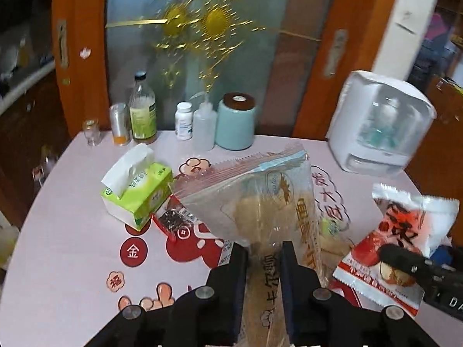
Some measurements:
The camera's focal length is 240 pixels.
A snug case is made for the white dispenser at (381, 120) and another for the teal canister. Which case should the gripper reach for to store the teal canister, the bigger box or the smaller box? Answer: the smaller box
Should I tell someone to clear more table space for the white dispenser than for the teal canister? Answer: yes
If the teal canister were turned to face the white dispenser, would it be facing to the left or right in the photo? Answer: right
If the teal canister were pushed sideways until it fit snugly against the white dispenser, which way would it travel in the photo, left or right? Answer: right
